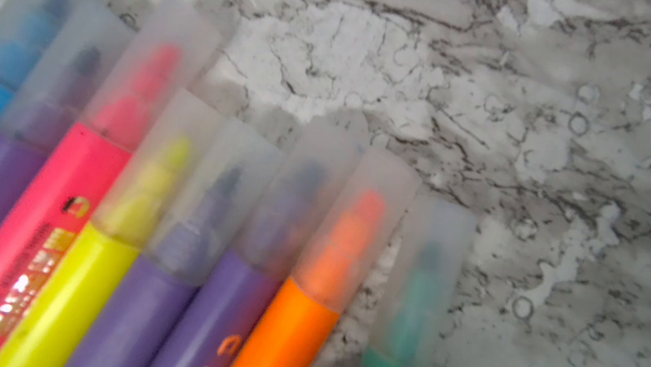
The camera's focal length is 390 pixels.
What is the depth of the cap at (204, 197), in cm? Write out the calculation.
Actual span ~ 1.6 cm
Endpoints: (183, 183), (242, 222)
Span in the image = sqrt((242 - 183)**2 + (222 - 183)**2) = 71 px
Distance from the camera = focal length * actual span / span in the image = 390 * 1.6 / 71 = 8.8 cm
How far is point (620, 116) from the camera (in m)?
0.104
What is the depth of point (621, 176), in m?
0.103
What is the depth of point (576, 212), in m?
0.102
